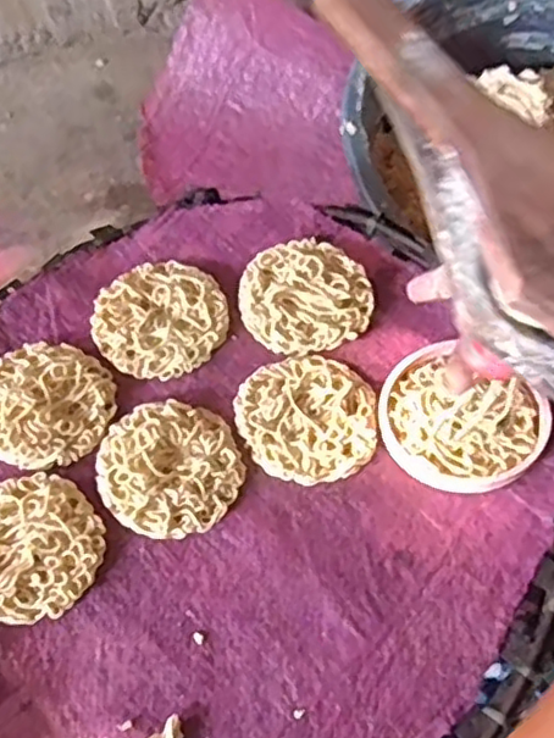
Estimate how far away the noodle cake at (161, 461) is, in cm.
41.1
